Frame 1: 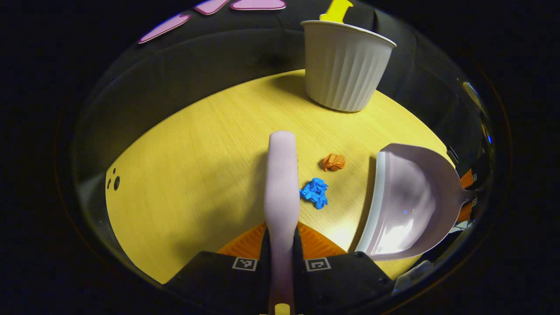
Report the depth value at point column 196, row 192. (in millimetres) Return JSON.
{"result_mm": 189}
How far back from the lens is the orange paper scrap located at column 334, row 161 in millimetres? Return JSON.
{"result_mm": 196}
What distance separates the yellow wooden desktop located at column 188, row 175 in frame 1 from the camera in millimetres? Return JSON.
{"result_mm": 204}
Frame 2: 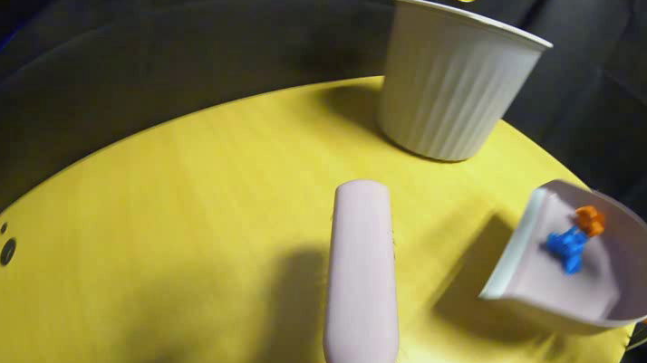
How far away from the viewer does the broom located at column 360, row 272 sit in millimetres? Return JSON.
{"result_mm": 122}
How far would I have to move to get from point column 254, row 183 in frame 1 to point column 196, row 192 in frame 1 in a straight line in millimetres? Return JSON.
{"result_mm": 98}
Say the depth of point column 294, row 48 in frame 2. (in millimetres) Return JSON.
{"result_mm": 402}
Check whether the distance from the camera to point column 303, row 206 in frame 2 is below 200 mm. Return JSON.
{"result": false}
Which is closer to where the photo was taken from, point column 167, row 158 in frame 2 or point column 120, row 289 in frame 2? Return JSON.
{"result": "point column 120, row 289 in frame 2"}
